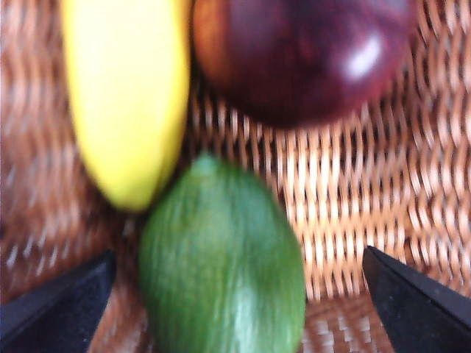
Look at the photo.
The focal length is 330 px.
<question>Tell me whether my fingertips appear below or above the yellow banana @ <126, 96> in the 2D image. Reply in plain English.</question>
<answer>The fingertips appear below the yellow banana @ <126, 96> in the 2D image.</answer>
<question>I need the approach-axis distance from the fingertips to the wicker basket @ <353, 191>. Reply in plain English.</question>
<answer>To be level with the wicker basket @ <353, 191>, the gripper must still advance 1.8 inches.</answer>
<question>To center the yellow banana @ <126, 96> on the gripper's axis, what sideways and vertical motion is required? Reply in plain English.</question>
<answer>To aim the arm at the yellow banana @ <126, 96>, jog it 1.4 inches to the left and 2.3 inches up.</answer>
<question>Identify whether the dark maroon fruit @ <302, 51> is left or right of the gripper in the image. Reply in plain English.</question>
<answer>For alignment with the dark maroon fruit @ <302, 51>, the direction of travel is right.</answer>
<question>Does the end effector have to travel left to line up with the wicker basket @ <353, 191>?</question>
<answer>no</answer>
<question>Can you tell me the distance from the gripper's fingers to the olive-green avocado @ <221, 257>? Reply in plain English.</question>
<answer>The gap from the gripper tips to the olive-green avocado @ <221, 257> is around 1.0 inches.</answer>
